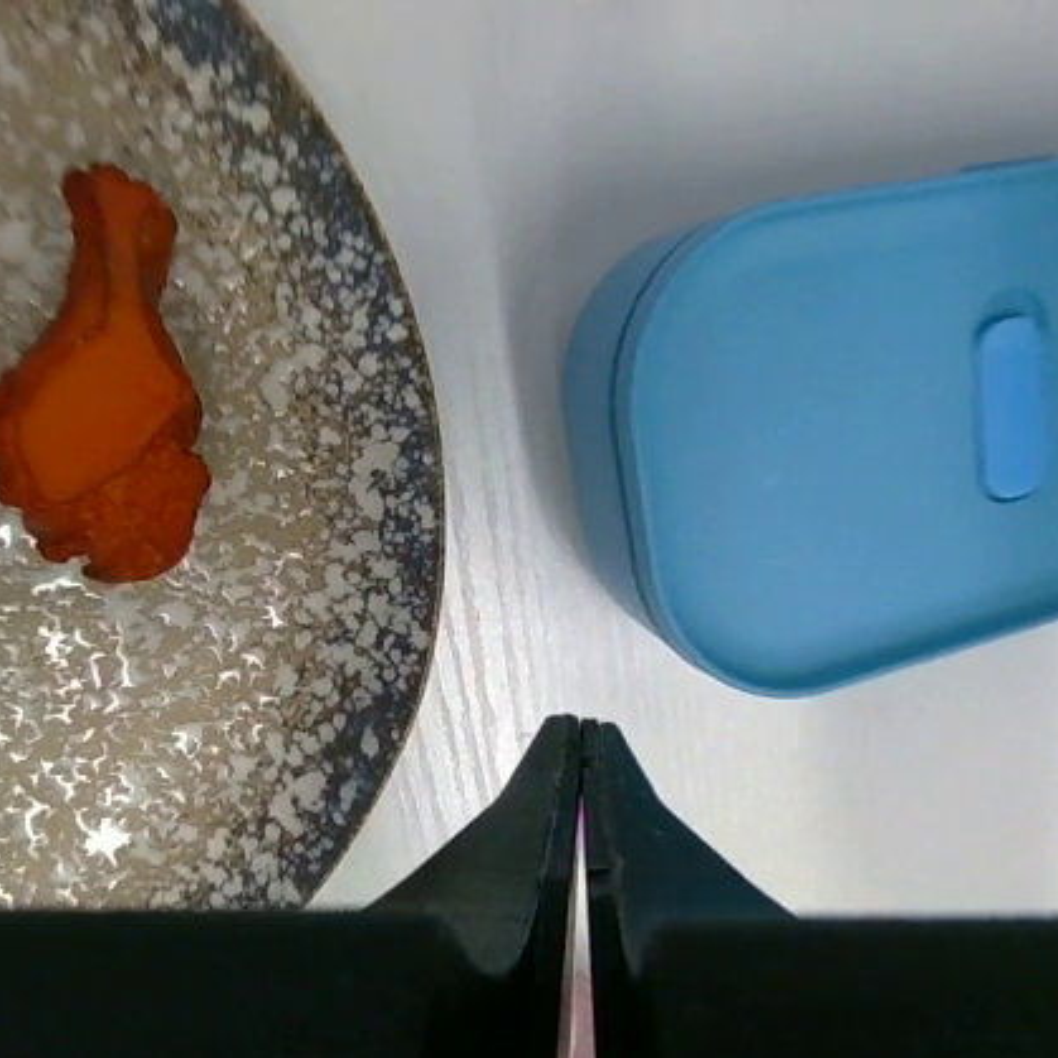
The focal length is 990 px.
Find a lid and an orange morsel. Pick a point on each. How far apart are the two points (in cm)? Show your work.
Lid: at (930, 417), depth ≈ 21.3 cm
Orange morsel: at (82, 435), depth ≈ 16.9 cm
Difference across the image ≈ 16.1 cm
Depth difference = 21.3 − 16.9 = 4.4 cm
Straight-line distance = √(difference across the image² + depth difference²) = √(16.1² + 4.4²) = 16.7 cm
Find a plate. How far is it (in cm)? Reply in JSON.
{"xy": [21, 733], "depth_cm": 20.3}
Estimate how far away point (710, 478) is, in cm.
19.7
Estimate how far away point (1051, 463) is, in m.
0.227
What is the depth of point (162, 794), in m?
0.216
